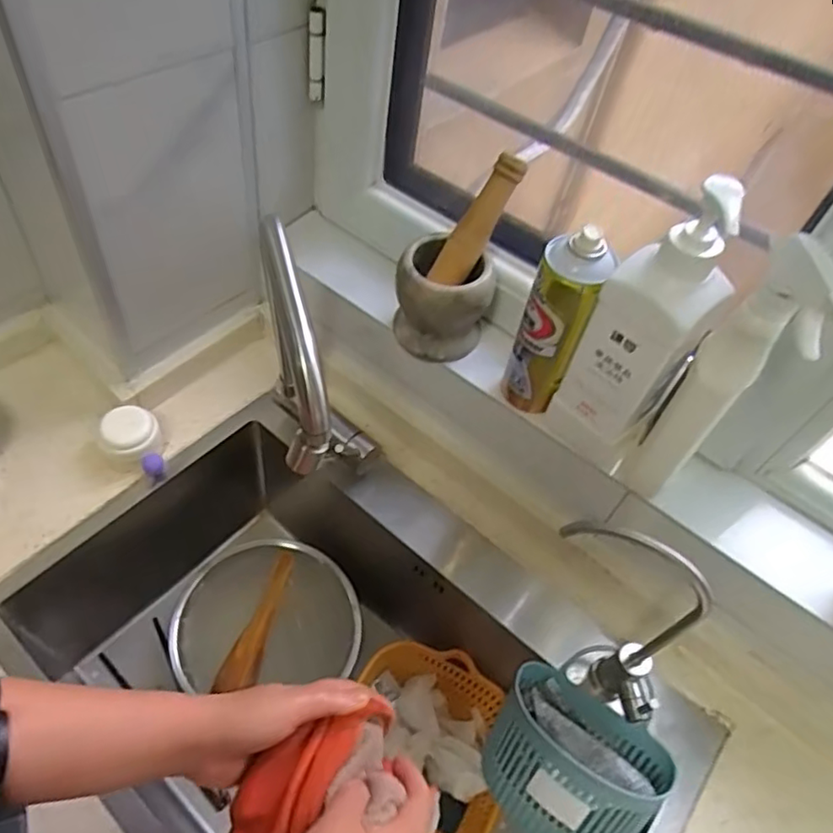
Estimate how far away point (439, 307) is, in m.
0.644
